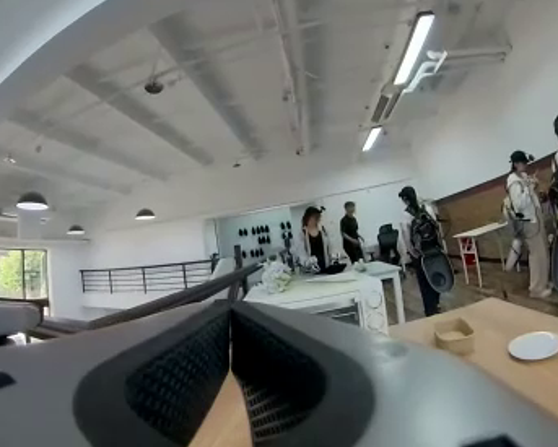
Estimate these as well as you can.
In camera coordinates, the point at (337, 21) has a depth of 235 cm.
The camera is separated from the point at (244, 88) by 349 cm.
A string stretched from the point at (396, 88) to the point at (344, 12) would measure 126 cm.
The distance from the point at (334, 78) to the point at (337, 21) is 120 cm.
